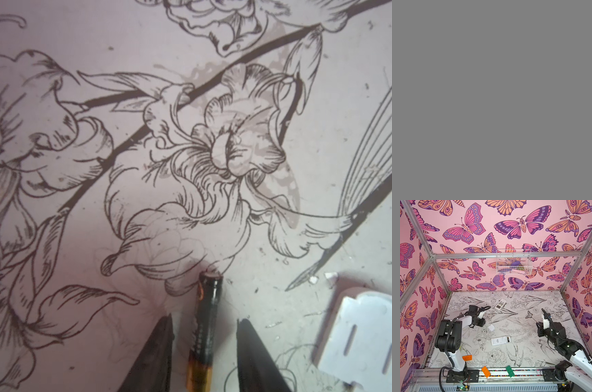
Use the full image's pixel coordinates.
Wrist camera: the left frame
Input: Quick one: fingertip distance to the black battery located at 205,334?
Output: roughly 0.004 m
